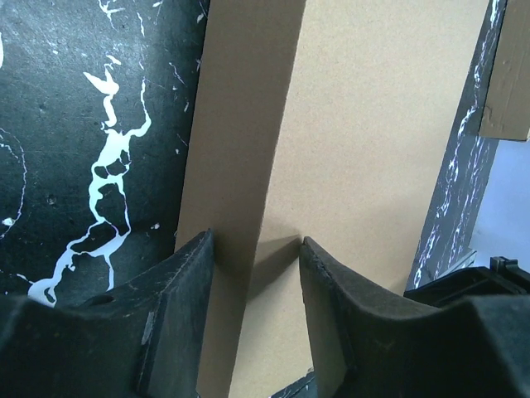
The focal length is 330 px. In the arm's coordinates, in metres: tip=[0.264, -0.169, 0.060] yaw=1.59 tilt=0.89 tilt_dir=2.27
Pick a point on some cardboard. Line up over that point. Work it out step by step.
Cardboard: pixel (339, 169)
Going straight down, the gripper lands at: (255, 242)
Gap right in the image ≈ 0.035 m
Gap up in the image ≈ 0.031 m
Image right, in the arm's axes = (cos(yaw), sin(yaw)) = (cos(1.59), sin(1.59)) = (-0.019, 1.000)
Image up, in the arm's axes = (-sin(yaw), cos(yaw)) = (-1.000, -0.019)
Move = gap right · image right + gap up · image up = 0.035 · (-0.019, 1.000) + 0.031 · (-1.000, -0.019) = (-0.032, 0.034) m
Goal = tip + move = (0.264, -0.169) + (-0.032, 0.034) = (0.232, -0.135) m
Length of the move = √((-0.032)² + 0.034²) = 0.047 m
Lined up before the move (within 0.02 m)? 0.047 ≥ 0.02, so no
